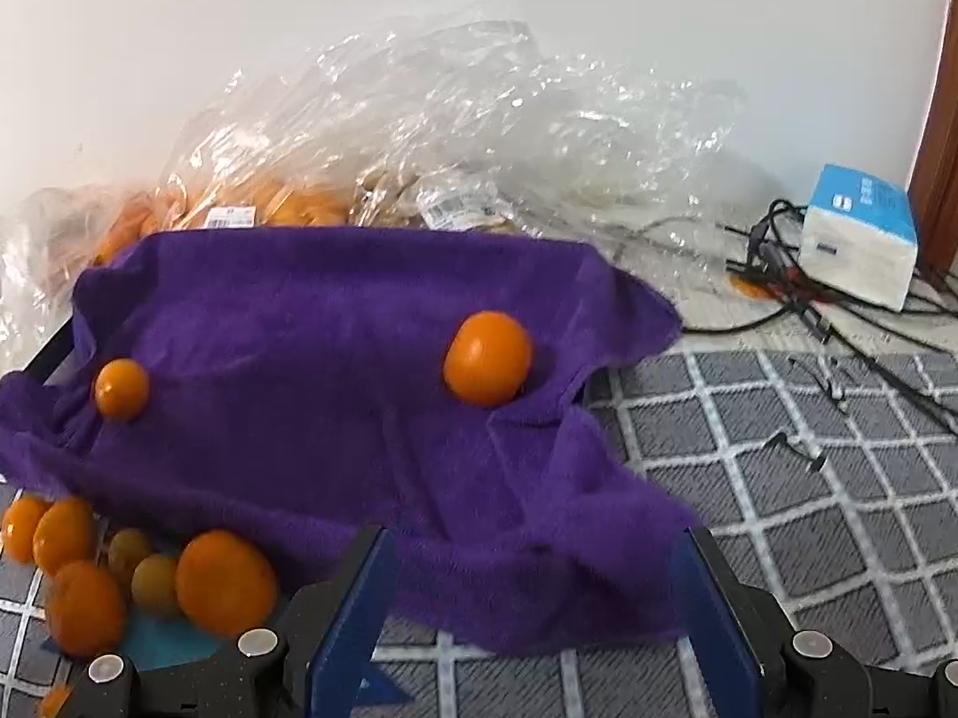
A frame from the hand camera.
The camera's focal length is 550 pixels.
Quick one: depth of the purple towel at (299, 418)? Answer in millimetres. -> 249 millimetres
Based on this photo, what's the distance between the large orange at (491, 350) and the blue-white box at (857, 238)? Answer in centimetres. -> 27.7 centimetres
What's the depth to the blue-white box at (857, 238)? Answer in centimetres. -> 32.8 centimetres
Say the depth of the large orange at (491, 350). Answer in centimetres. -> 24.1 centimetres
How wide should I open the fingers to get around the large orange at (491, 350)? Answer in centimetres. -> 3.7 centimetres
